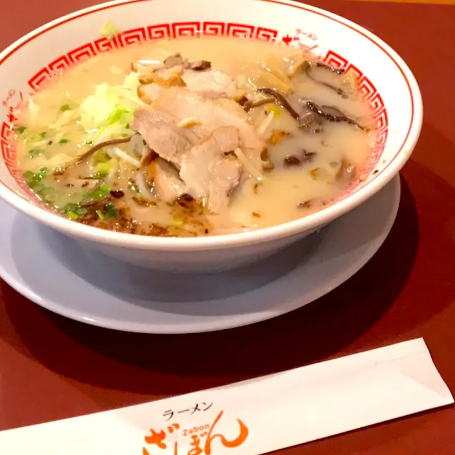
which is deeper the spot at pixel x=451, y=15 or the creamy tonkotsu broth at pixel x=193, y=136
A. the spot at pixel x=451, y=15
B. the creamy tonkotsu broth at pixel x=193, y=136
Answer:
A.
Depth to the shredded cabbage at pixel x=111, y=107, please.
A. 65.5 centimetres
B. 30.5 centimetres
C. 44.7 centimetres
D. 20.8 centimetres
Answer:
C.
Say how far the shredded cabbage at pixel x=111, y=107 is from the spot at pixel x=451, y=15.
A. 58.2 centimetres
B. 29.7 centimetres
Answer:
B.
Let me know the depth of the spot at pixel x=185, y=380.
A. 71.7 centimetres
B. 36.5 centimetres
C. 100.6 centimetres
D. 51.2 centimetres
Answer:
B.
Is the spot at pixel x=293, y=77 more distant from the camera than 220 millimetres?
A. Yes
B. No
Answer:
A.
